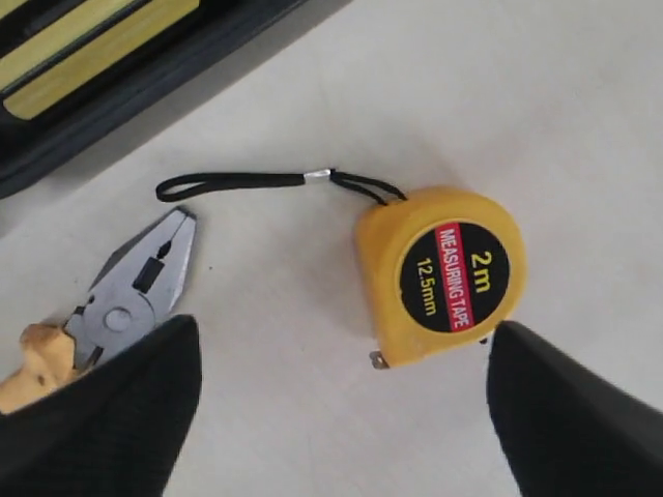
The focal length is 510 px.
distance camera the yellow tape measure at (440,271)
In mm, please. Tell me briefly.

The distance from the camera to the yellow tape measure at (440,271) is 180 mm.

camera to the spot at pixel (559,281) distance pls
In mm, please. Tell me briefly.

The spot at pixel (559,281) sits 215 mm from the camera.

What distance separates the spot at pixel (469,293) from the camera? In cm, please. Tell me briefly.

The spot at pixel (469,293) appears at a camera distance of 18.3 cm.

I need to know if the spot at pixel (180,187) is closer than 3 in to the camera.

No

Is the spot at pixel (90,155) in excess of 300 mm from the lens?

No

